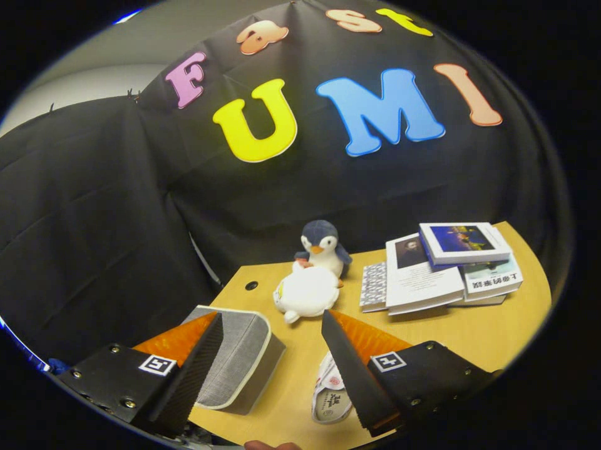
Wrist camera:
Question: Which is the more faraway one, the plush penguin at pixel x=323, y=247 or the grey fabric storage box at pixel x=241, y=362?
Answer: The more distant is the plush penguin.

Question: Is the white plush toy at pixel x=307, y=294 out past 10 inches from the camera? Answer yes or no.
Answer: Yes

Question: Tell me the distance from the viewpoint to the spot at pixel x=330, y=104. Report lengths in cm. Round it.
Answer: It's roughly 54 centimeters from the lens.

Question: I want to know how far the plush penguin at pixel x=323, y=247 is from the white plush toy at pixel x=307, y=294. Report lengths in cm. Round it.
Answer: I'd say 14 centimeters.

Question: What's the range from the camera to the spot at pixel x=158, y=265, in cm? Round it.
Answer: Its depth is about 86 centimeters.

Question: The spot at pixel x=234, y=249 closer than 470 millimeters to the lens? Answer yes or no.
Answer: No

